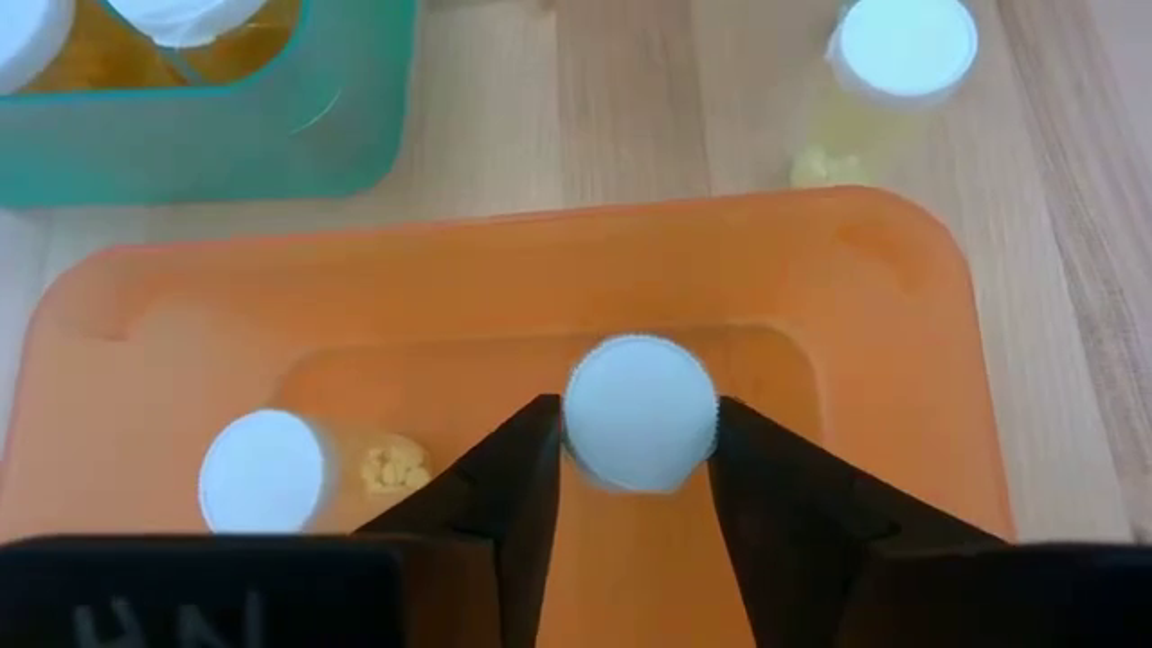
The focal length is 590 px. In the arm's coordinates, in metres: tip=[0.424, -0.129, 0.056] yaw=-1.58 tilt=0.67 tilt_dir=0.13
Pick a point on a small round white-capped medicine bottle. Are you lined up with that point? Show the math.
Small round white-capped medicine bottle: at (641, 413)
Spot straight below the gripper: (634, 432)
Gap right in the picture ~ 0.001 m
Gap up in the picture ~ 0.001 m
Picture right, in the arm's axes = (cos(yaw), sin(yaw)) = (cos(-1.58), sin(-1.58)) = (-0.009, -1.000)
Picture up, in the arm's axes = (-sin(yaw), cos(yaw)) = (1.000, -0.009)
Move = gap right * picture right + gap up * picture up = 0.001 * (-0.009, -1.000) + 0.001 * (1.000, -0.009) = (0.001, -0.001) m
Target = tip + move = (0.424, -0.129) + (0.001, -0.001) = (0.425, -0.130) m
Length of the move = sqrt(0.001**2 + (-0.001)**2) = 0.001 m
Lined up (within 0.02 m)? 0.001 < 0.02, so yes
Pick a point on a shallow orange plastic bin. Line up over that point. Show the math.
Shallow orange plastic bin: at (864, 324)
Spot straight below the gripper: (634, 432)
Gap right in the picture ~ 0.057 m
Gap up in the picture ~ 0.031 m
Picture right, in the arm's axes = (cos(yaw), sin(yaw)) = (cos(-1.58), sin(-1.58)) = (-0.009, -1.000)
Picture up, in the arm's axes = (-sin(yaw), cos(yaw)) = (1.000, -0.009)
Move = gap right * picture right + gap up * picture up = 0.057 * (-0.009, -1.000) + 0.031 * (1.000, -0.009) = (0.030, -0.057) m
Target = tip + move = (0.424, -0.129) + (0.030, -0.057) = (0.454, -0.186) m
Length of the move = sqrt(0.030**2 + (-0.057)**2) = 0.064 m
Lined up to begin with (within 0.02 m)? 0.064 >= 0.02, so no
